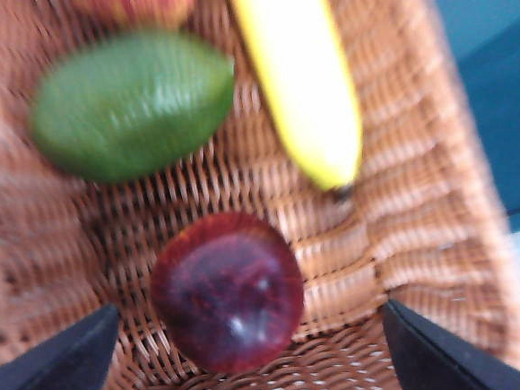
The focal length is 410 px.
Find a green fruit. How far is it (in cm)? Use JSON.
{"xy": [131, 102], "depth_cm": 15.6}
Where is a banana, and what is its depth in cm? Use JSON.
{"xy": [304, 90], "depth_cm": 18.0}
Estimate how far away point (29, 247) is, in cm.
15.6
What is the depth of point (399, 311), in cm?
11.2
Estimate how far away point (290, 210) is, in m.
0.214
